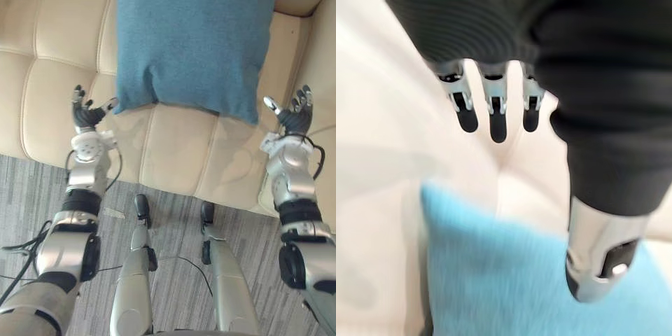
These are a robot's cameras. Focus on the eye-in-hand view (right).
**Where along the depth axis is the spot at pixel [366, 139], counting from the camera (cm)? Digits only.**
16.6

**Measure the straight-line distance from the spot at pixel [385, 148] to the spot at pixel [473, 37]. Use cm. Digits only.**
13.9

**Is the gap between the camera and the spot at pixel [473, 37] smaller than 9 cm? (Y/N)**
Y

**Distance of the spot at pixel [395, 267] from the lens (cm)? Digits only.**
16.7

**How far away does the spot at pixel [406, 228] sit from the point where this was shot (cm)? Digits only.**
17.7

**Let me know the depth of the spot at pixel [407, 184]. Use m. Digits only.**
0.184

